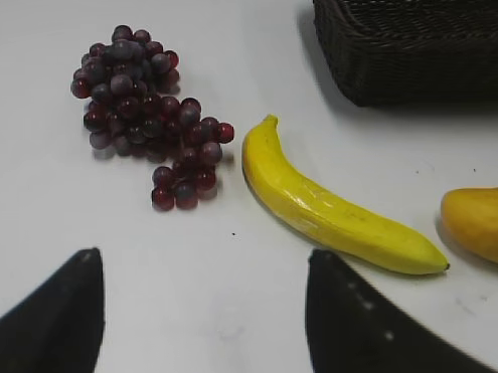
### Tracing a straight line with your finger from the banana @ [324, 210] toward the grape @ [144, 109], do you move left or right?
Left

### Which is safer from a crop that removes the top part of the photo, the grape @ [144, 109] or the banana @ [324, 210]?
The banana

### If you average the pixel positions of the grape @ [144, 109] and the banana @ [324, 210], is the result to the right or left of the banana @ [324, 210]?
Left

